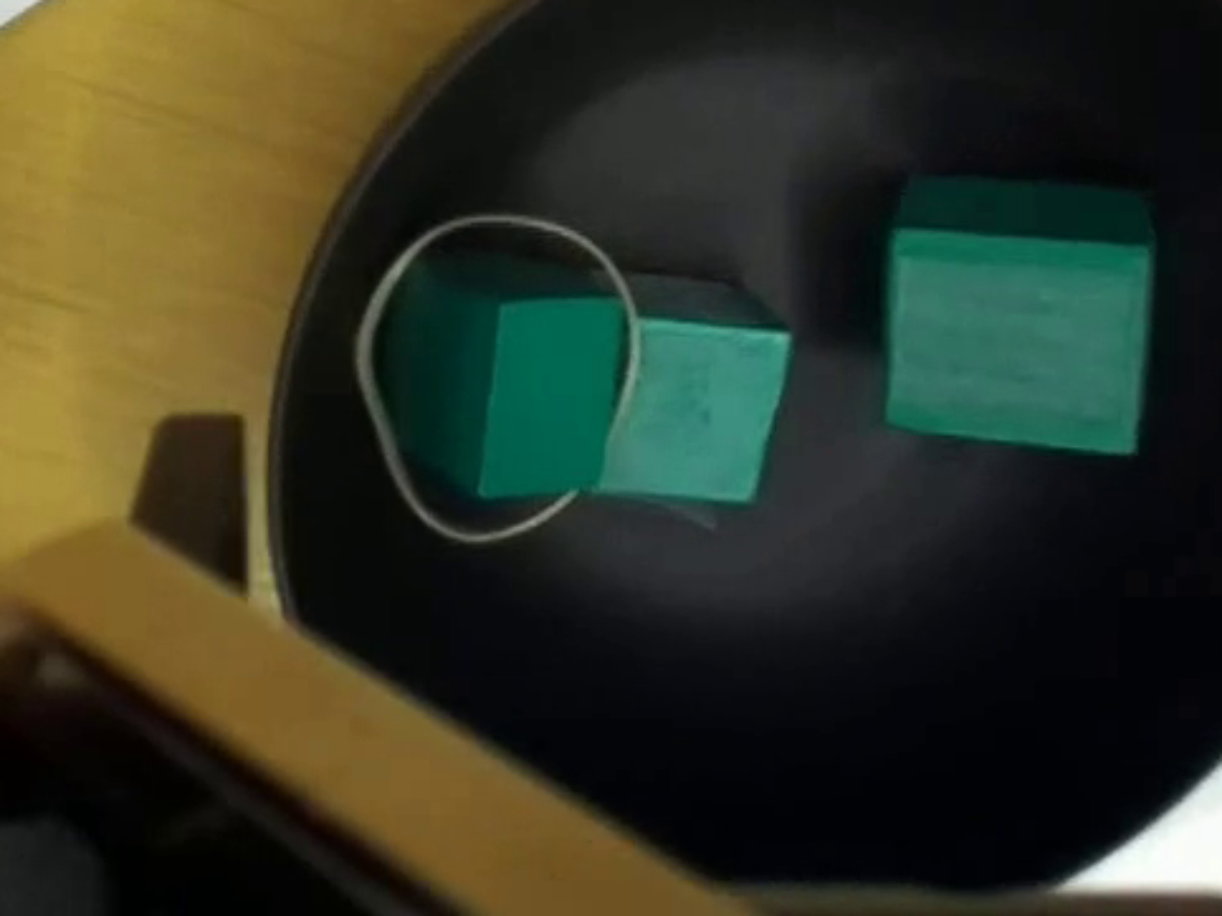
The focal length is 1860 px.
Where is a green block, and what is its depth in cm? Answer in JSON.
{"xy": [1013, 254], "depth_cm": 29.6}
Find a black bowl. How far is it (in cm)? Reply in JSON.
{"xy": [889, 684], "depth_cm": 33.1}
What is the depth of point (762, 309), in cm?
31.8
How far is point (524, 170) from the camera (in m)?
0.311
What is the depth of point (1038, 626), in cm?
32.2
